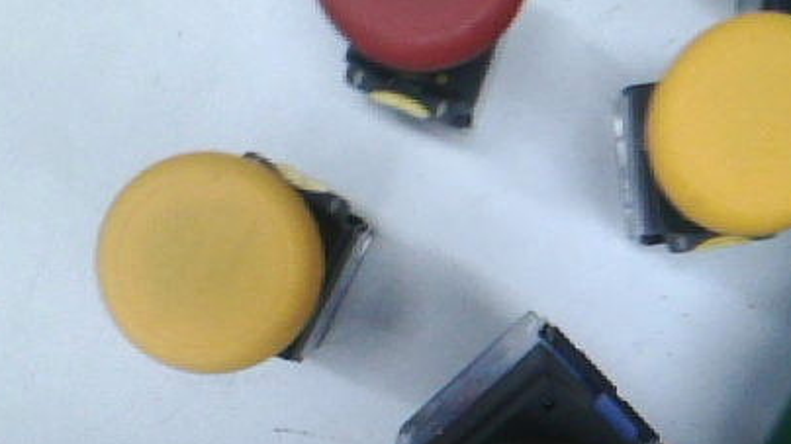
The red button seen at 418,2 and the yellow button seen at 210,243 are 54 mm apart.
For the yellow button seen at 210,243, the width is 37 mm.
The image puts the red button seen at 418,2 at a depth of 162 mm.
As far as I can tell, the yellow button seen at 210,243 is 165 mm from the camera.
